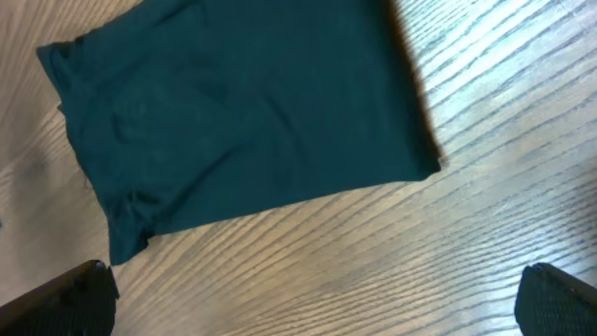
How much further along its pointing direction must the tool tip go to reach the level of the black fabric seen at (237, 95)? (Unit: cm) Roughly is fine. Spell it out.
Twenty-three centimetres
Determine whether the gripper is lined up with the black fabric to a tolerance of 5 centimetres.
No
